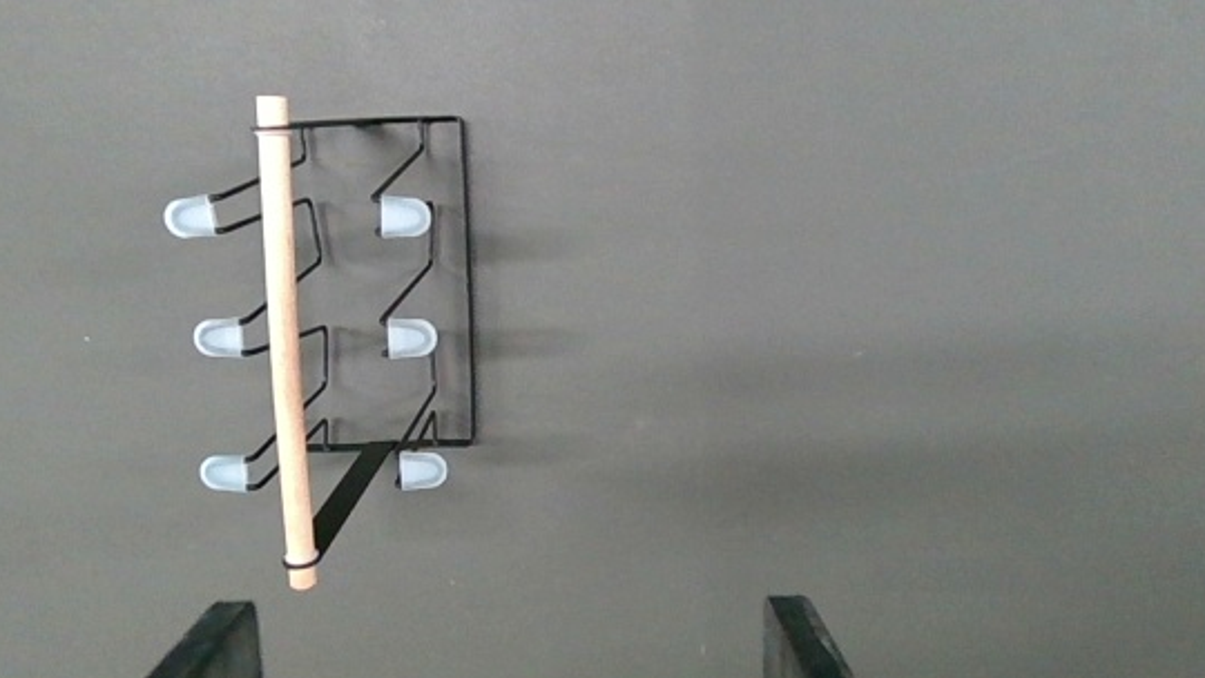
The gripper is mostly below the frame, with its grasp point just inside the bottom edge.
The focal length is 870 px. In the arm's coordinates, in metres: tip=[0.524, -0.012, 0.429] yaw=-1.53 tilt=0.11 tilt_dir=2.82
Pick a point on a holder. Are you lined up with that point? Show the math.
Holder: at (411, 340)
Going straight down, the gripper lands at: (577, 300)
Error right in the picture: about -0.081 m
Error up in the picture: about 0.004 m
Picture right, in the arm's axes = (cos(yaw), sin(yaw)) = (cos(-1.53), sin(-1.53)) = (0.041, -0.999)
Picture up, in the arm's axes = (-sin(yaw), cos(yaw)) = (0.999, 0.041)
Move = error right * picture right + error up * picture up = -0.081 * (0.041, -0.999) + 0.004 * (0.999, 0.041) = (0.001, 0.081) m
Goal = tip + move = (0.524, -0.012) + (0.001, 0.081) = (0.525, 0.069) m
Distance to move = sqrt(0.001^2 + 0.081^2) = 0.081 m
Lined up (within 0.02 m)? 0.081 >= 0.02, so no
